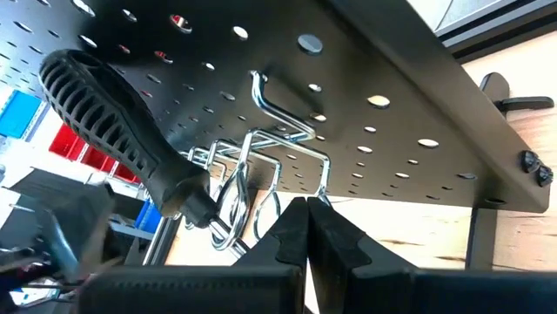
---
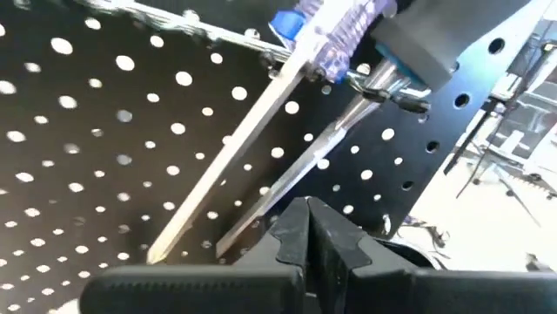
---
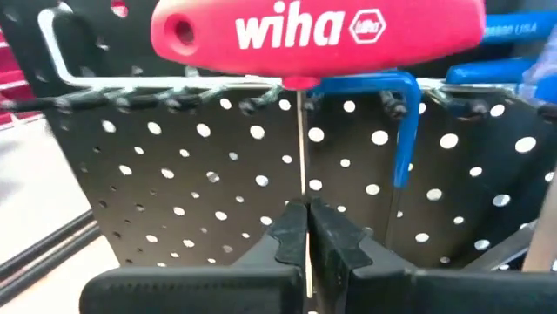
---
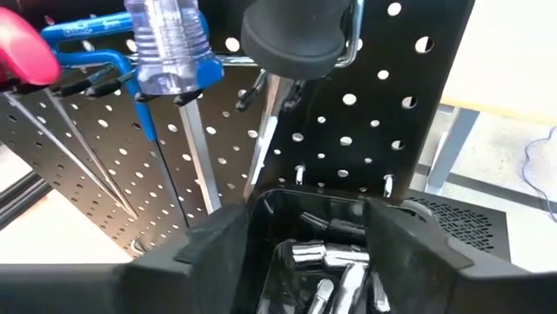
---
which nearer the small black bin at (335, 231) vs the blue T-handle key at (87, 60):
the blue T-handle key
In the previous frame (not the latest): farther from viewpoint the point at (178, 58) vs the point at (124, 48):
the point at (124, 48)
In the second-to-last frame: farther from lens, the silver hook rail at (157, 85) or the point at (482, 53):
the silver hook rail at (157, 85)
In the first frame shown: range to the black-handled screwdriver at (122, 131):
11 centimeters
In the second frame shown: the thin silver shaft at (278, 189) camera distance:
14 centimeters
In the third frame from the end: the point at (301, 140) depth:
14 centimeters
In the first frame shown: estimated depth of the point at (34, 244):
19 centimeters
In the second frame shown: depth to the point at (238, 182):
15 centimeters
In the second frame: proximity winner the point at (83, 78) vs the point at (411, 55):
the point at (411, 55)
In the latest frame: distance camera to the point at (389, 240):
8 centimeters
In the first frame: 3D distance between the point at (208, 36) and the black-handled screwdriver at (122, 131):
6 centimeters
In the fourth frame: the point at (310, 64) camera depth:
8 centimeters
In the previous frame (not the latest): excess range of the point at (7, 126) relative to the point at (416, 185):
252 centimeters
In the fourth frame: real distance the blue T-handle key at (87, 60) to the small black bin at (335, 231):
16 centimeters
